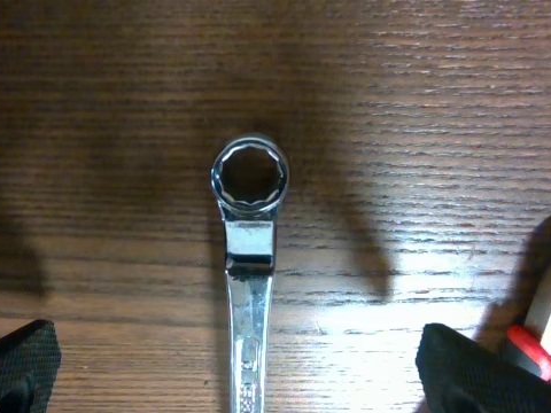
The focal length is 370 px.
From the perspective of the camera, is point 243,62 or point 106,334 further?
point 106,334

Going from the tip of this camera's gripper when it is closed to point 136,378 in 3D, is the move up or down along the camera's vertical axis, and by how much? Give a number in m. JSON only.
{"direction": "down", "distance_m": 0.020}

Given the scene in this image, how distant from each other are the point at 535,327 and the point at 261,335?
0.078m

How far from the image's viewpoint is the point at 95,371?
0.370ft

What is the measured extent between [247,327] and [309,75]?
0.210 ft

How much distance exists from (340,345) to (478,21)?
93mm

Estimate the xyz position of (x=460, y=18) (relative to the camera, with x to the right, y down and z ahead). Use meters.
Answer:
(0.042, -0.042, 0.088)

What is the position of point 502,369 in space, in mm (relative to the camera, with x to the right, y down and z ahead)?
(41, 30, 72)

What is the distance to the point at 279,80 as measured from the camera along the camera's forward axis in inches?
3.47

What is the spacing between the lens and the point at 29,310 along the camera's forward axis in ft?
0.338

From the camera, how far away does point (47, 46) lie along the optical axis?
8.0 centimetres

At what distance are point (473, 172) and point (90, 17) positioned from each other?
0.331ft

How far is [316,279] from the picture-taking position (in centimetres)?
10.8

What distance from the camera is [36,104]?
0.276ft

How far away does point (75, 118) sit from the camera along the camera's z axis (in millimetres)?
86

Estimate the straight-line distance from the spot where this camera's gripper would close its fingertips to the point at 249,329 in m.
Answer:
0.004

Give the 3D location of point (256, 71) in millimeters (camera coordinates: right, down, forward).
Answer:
(-5, -32, 87)

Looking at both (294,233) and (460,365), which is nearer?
(460,365)

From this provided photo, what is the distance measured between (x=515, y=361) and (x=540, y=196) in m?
0.048

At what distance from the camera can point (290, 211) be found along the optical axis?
0.100 m

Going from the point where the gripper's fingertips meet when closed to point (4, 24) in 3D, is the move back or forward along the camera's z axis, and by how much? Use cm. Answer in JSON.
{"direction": "back", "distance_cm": 1.7}

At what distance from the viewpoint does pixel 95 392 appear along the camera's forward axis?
0.116 meters

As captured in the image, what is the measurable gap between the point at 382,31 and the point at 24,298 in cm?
11.9

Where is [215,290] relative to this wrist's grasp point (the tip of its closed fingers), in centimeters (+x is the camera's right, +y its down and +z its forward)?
(-0.8, -1.0, 1.2)
